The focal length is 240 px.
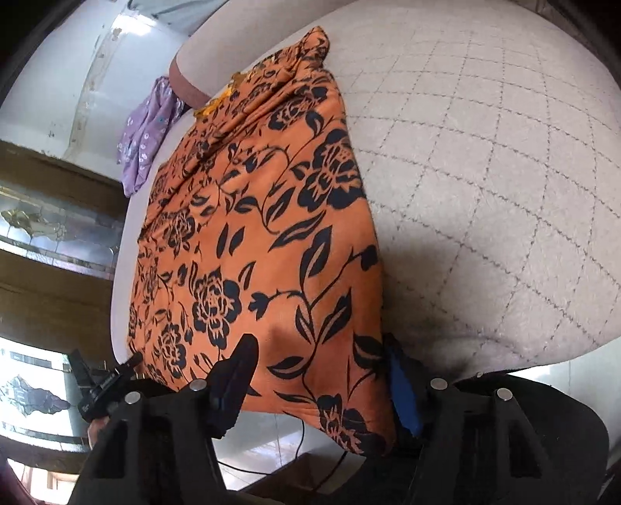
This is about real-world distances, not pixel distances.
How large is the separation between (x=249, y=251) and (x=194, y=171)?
226 millimetres

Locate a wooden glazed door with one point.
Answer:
(51,232)

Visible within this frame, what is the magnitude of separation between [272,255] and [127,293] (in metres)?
0.445

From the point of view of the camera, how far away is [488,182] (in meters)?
0.101

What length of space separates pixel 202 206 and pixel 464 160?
25.3cm

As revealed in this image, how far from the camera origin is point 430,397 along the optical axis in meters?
0.065

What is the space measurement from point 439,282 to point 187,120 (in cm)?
80.2

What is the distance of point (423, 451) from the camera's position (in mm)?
44

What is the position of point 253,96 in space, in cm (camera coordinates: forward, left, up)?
(23.1, 7.5, 22.5)

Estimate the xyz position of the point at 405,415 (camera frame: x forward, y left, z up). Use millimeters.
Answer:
(68, -32, -49)

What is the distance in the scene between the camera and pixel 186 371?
0.192 m

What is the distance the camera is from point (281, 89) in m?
0.208

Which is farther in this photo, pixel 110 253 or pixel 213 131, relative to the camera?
pixel 110 253

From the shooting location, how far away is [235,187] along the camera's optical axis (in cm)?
20.6

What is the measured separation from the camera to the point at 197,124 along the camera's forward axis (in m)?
0.348

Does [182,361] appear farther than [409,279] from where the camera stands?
Yes

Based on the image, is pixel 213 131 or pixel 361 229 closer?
pixel 361 229

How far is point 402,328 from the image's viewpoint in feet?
0.393
